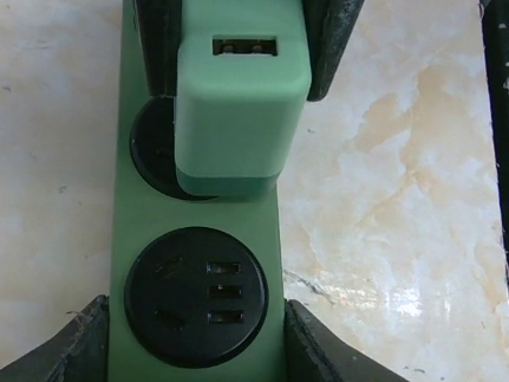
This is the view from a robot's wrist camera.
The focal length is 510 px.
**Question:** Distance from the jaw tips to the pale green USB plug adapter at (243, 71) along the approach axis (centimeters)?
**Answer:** 0.5 cm

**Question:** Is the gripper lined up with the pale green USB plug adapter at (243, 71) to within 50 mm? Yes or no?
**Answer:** no

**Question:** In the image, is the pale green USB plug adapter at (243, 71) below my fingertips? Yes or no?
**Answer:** no

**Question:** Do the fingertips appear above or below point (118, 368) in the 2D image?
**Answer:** above

